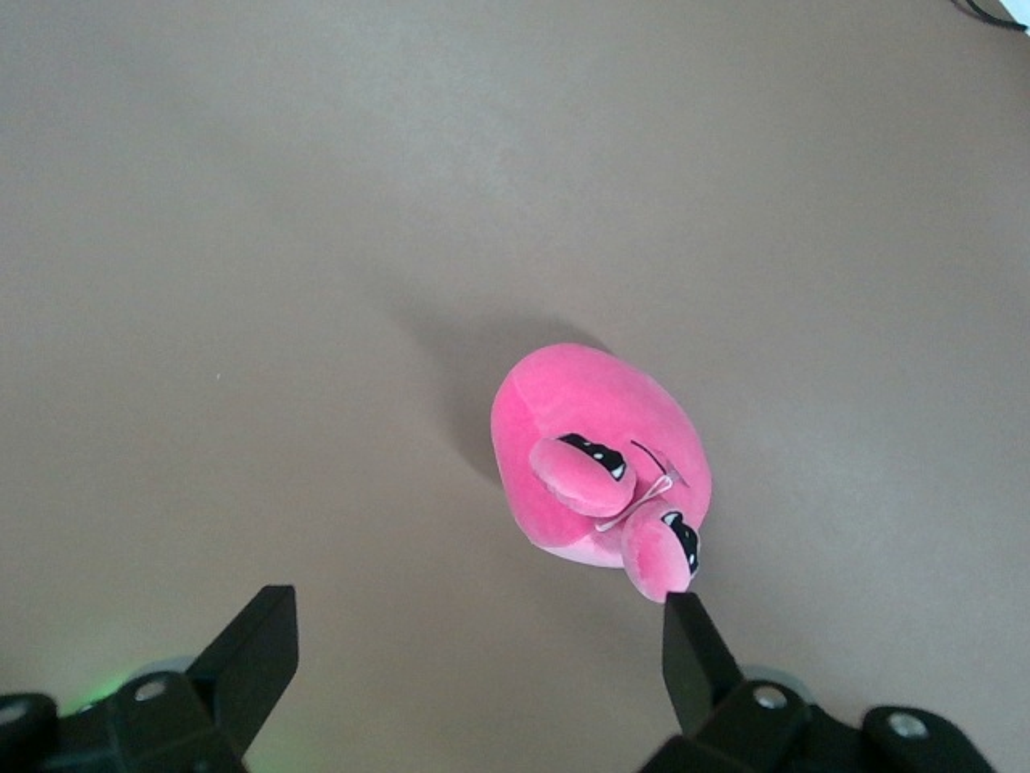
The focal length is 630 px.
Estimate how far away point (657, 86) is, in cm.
49.0
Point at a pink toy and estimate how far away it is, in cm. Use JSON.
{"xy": [605, 479], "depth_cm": 33.8}
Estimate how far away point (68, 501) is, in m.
0.570
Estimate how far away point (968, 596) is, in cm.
55.1
